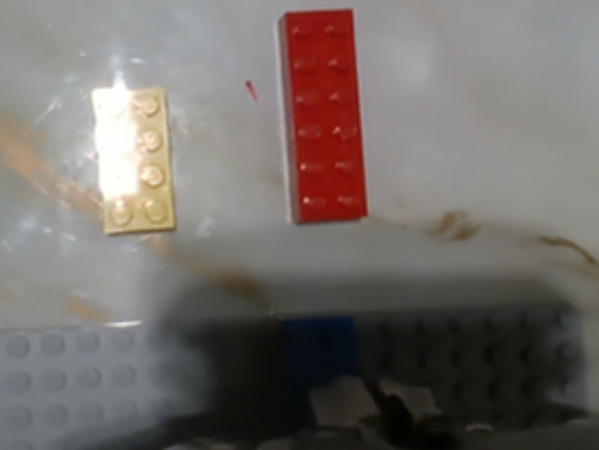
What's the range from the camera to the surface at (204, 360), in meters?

That's 0.228 m.

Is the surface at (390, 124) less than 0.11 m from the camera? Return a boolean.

False

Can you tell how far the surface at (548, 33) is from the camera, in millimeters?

243 mm.

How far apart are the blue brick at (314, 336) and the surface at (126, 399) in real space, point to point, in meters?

Straight line: 0.046 m.

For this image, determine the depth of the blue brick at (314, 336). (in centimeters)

22.8 cm.

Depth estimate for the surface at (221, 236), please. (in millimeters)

Roughly 229 mm from the viewpoint.

